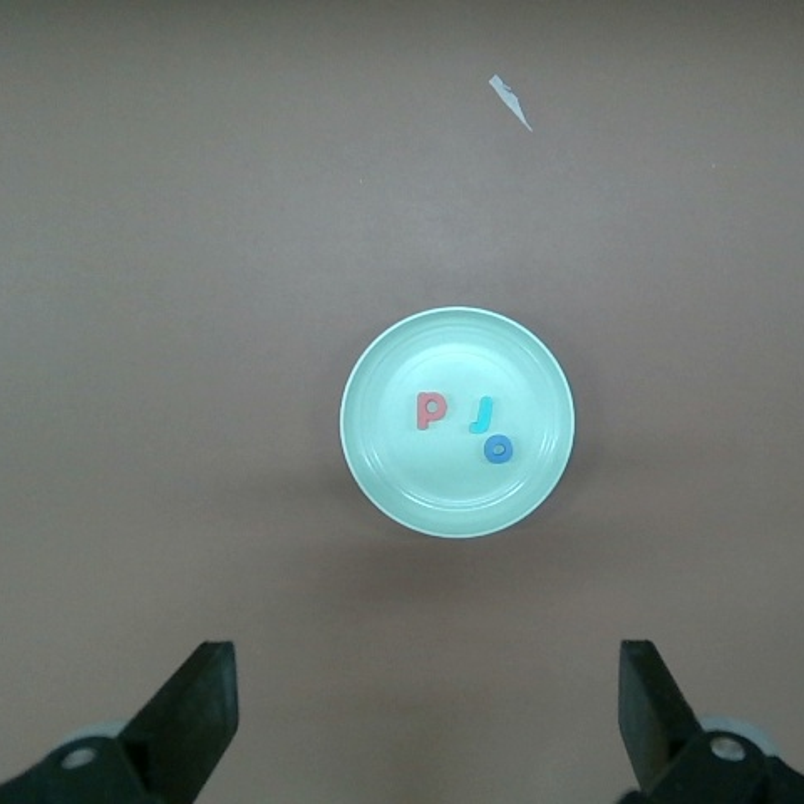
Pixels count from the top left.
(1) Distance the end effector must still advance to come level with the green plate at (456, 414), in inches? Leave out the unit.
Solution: 15.9
